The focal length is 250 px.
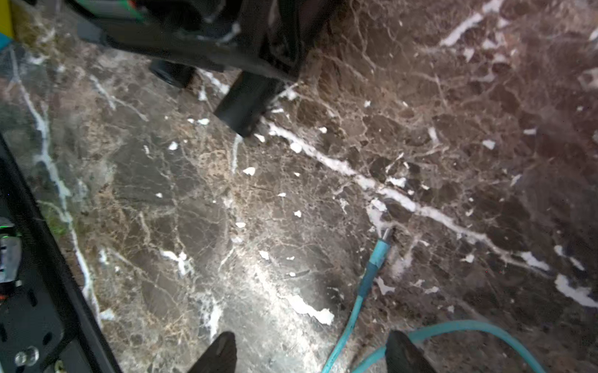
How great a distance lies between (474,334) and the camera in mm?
120

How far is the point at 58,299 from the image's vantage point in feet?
0.65

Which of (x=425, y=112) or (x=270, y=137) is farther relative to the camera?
(x=270, y=137)

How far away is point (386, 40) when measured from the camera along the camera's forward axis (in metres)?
0.16

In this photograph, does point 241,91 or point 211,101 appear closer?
point 241,91

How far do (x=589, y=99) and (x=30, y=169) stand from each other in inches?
16.38

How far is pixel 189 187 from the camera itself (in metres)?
0.19

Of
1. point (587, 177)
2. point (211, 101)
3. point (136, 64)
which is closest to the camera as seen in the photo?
point (587, 177)

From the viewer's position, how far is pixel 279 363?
14.6 centimetres

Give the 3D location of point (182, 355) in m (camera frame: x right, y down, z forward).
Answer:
(-0.080, 0.108, 0.166)

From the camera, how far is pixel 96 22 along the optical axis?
96 millimetres

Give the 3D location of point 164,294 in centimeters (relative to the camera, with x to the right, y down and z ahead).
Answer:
(-9.7, 7.3, 17.8)

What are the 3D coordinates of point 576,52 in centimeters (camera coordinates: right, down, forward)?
(14.8, -6.6, 12.9)

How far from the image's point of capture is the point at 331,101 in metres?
0.17

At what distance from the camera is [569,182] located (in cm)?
12.0

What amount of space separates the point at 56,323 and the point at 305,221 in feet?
0.68

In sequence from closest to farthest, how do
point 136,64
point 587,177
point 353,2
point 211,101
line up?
point 587,177 < point 353,2 < point 211,101 < point 136,64

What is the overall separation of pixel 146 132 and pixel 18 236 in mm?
139

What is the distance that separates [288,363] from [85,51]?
305mm

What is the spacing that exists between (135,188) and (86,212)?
52 millimetres

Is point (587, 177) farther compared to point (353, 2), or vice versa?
point (353, 2)

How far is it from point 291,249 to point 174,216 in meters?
0.09

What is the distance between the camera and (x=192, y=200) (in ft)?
0.60
